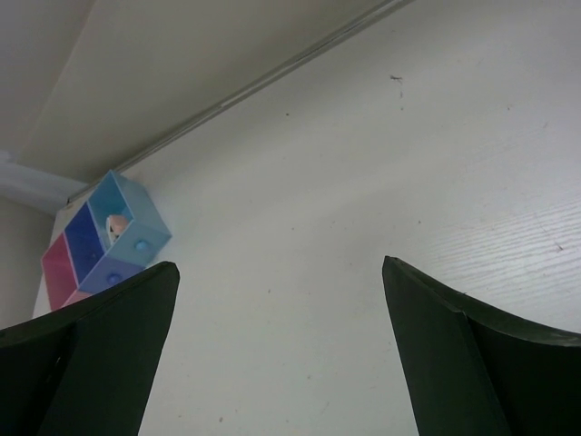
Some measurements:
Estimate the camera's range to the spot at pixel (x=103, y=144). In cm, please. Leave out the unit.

77.7

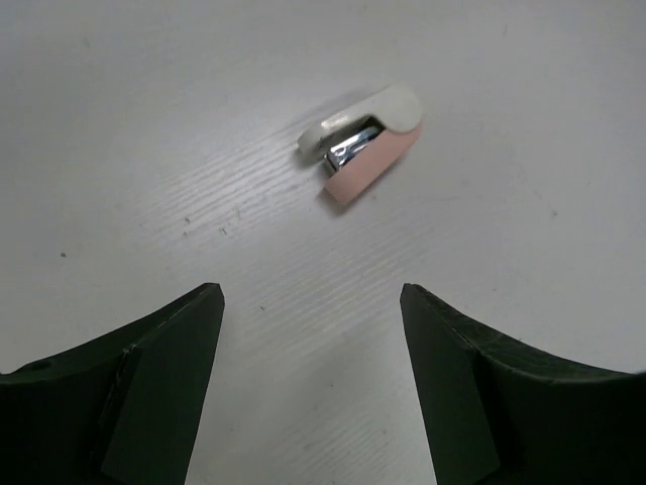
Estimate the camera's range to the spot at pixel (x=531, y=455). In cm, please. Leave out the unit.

6.2

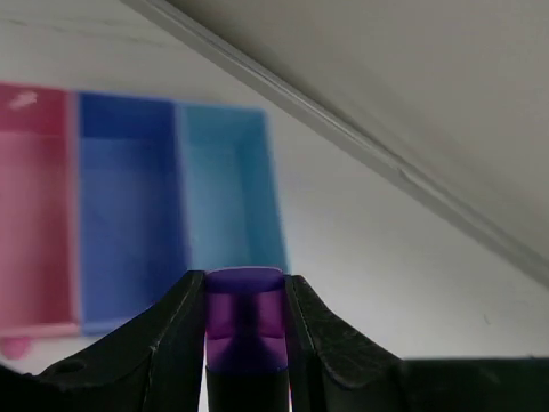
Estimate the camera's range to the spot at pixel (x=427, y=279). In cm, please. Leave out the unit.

48.3

